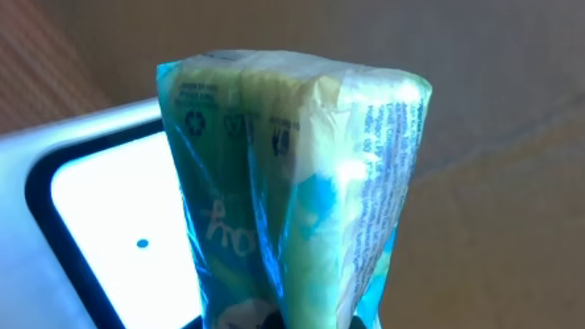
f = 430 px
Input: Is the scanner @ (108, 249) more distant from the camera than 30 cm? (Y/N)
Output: N.
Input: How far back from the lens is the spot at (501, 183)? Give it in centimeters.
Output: About 20 cm.
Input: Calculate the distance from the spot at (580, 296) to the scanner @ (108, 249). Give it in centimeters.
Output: Roughly 22 cm.
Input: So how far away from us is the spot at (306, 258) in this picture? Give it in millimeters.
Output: 70 mm, roughly.
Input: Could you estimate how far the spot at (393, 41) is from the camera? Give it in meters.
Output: 0.20 m from the camera.
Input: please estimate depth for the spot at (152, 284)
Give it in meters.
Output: 0.14 m from the camera.
